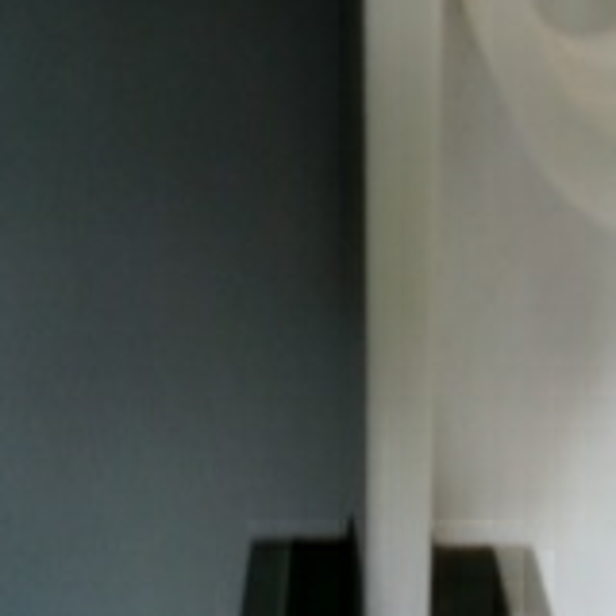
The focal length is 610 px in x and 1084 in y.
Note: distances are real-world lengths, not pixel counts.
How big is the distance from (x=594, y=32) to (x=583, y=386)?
3.5 centimetres

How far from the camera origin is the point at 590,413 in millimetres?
108

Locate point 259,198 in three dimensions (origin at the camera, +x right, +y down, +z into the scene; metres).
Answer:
(-0.008, -0.011, 0.104)

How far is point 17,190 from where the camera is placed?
111 mm

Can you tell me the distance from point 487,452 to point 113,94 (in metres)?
0.07

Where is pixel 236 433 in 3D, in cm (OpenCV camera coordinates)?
(-1.3, 1.3, 11.5)

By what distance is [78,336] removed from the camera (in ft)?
0.38

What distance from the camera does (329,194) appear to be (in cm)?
10.2

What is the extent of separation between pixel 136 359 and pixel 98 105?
0.088 ft

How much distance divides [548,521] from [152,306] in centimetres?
7.6

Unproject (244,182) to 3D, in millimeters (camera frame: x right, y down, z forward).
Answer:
(-11, -12, 104)

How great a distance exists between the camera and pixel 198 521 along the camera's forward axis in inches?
4.74

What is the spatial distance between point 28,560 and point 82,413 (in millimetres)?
24

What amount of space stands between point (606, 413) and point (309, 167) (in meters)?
0.06

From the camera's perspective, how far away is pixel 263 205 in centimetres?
10.4

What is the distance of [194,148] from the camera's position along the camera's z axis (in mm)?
104

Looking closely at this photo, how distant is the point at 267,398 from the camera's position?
0.11m

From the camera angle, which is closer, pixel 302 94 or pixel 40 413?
pixel 302 94

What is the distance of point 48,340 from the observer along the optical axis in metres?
0.12
